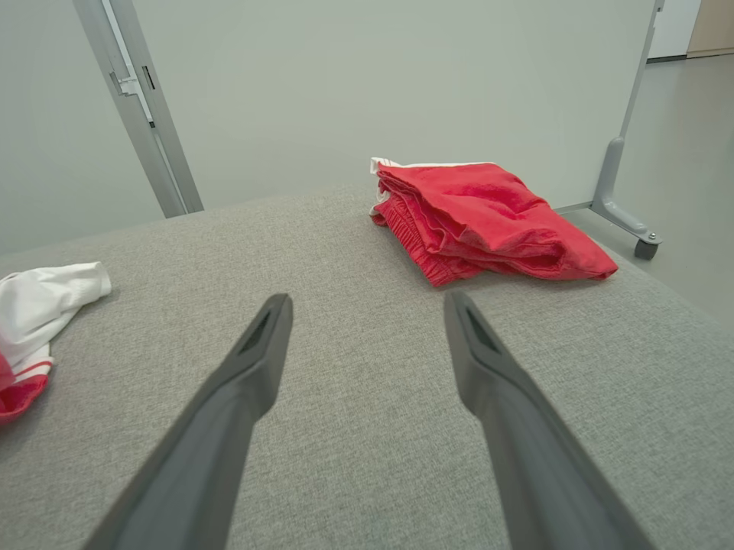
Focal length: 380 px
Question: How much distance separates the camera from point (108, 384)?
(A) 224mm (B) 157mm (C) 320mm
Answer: A

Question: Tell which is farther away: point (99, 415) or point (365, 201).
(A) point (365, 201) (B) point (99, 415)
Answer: A

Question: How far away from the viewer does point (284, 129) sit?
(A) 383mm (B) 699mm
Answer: B

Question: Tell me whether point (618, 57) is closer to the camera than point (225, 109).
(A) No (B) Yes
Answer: A

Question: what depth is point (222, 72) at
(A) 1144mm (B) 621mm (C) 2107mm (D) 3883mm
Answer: B

